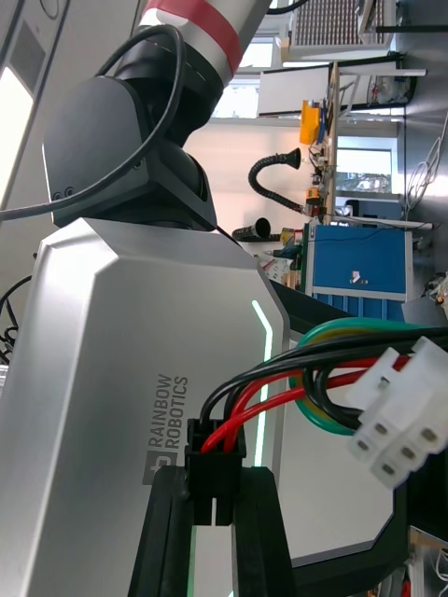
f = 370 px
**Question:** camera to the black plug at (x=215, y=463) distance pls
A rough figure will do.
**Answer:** It's roughly 9 cm from the lens.

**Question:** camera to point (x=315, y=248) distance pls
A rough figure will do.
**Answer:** It's roughly 258 cm from the lens.

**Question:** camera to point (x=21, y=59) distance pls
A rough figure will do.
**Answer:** It's roughly 243 cm from the lens.

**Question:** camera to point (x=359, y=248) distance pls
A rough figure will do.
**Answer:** It's roughly 255 cm from the lens.

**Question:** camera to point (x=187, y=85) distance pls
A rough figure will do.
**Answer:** It's roughly 30 cm from the lens.

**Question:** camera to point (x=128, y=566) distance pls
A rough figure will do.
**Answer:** It's roughly 18 cm from the lens.

